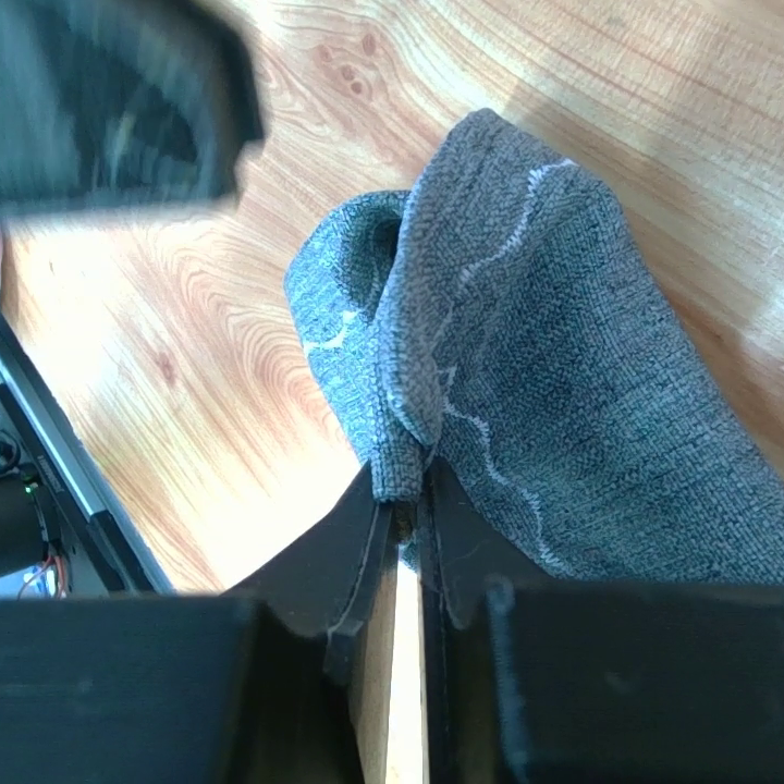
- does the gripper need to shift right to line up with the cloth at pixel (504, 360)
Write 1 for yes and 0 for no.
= 1
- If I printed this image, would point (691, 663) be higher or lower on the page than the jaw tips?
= lower
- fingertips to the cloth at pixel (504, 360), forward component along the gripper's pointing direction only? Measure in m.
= 0.015
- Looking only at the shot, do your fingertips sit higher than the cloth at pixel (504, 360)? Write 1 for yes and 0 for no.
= 0
